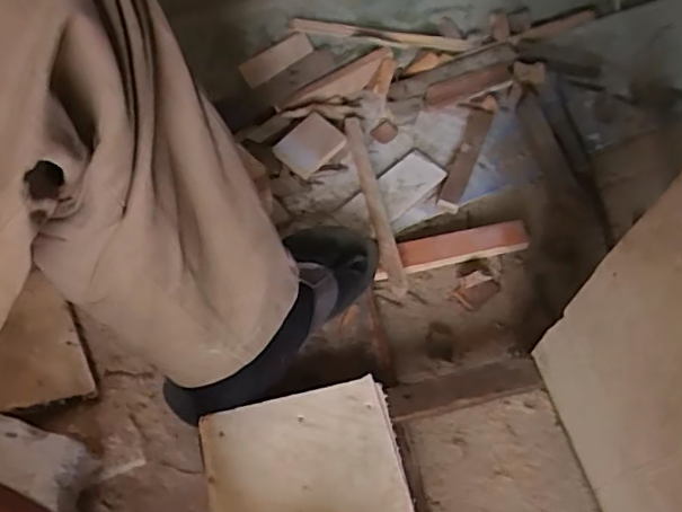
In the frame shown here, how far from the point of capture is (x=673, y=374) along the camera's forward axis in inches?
17.85

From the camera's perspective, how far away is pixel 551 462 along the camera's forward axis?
2.112ft

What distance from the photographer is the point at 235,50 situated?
835 millimetres

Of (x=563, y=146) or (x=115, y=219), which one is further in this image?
(x=563, y=146)

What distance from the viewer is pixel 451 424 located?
0.657 meters

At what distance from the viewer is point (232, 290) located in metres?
0.463

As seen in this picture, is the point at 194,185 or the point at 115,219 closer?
the point at 115,219

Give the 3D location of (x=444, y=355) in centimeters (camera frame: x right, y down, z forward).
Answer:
(11.3, 10.9, 69.0)

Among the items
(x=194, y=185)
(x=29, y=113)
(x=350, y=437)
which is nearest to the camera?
(x=29, y=113)

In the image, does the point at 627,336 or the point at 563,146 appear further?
the point at 563,146

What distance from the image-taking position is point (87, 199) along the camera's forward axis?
317 mm

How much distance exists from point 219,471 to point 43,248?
28.7 centimetres

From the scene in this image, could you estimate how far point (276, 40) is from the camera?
85.9 cm

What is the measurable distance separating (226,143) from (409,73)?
601 millimetres

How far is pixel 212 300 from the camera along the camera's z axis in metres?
0.454

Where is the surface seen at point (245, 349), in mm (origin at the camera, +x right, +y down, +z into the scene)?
(-77, 75, 510)

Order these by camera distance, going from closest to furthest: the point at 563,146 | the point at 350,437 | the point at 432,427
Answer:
the point at 350,437 < the point at 432,427 < the point at 563,146

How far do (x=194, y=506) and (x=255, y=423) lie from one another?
108mm

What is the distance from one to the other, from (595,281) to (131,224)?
36.4 centimetres

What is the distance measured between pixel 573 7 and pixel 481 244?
0.493m

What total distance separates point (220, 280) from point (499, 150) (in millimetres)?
538

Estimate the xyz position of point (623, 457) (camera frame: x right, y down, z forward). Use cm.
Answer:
(24.0, 17.1, 53.6)

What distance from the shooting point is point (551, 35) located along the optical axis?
3.318 feet
